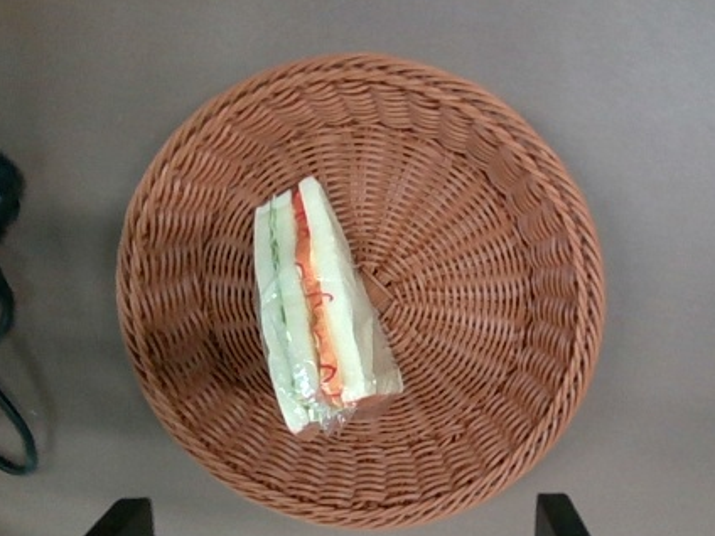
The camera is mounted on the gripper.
[INFO] width of the basket in scene: 29 centimetres.
[INFO] deeper object, the sandwich vs the basket: The basket.
